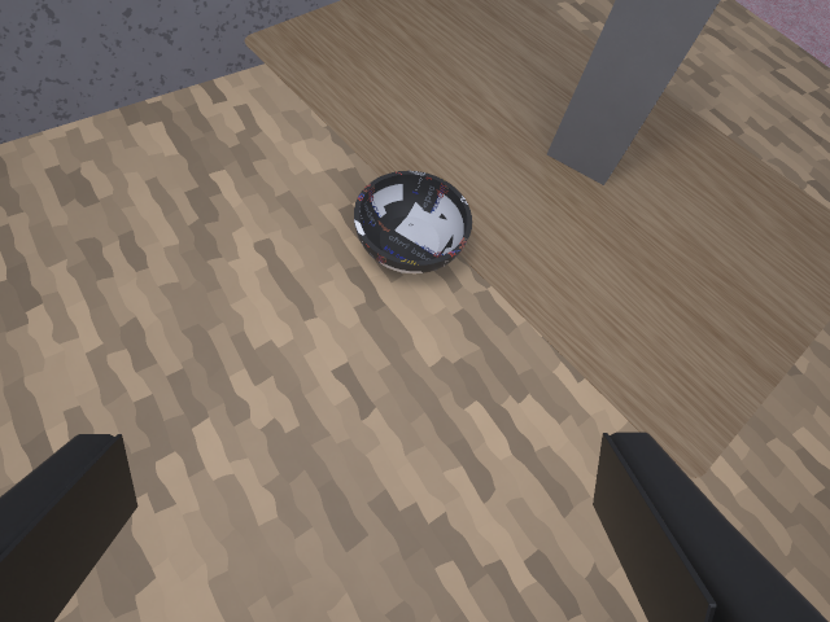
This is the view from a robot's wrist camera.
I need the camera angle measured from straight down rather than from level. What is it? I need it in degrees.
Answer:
29
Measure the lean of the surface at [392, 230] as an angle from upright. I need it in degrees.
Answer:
89
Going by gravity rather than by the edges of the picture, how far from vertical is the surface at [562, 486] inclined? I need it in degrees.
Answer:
90
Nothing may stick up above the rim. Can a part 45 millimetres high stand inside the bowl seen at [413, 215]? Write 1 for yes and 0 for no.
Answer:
0
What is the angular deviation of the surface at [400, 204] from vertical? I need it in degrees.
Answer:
43
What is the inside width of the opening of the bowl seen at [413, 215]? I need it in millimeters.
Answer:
79
